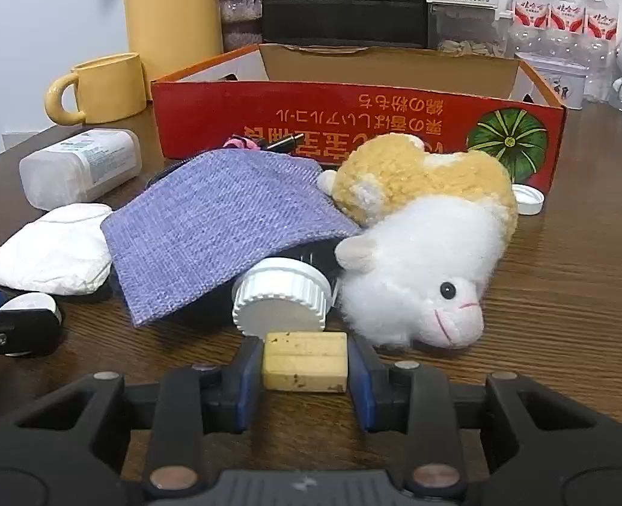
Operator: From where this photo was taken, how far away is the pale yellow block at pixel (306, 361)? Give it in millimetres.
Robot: about 163 mm
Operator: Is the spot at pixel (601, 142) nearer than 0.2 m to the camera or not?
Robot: no
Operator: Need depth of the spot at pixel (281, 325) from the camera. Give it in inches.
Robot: about 6.9 in
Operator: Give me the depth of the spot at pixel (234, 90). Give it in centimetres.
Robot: about 32.1 cm
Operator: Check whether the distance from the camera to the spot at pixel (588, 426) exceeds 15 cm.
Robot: no
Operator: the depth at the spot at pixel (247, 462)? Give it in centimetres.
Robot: about 14.2 cm
